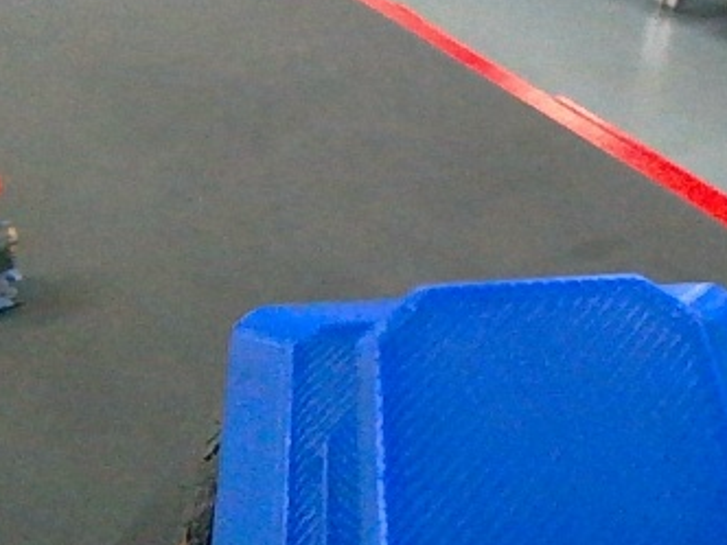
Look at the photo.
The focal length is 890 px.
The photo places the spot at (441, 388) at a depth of 7 centimeters.
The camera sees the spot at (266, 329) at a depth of 8 centimeters.
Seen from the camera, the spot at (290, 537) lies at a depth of 7 centimeters.
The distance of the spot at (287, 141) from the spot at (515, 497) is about 63 centimeters.
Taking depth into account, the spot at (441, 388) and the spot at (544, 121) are 67 centimeters apart.
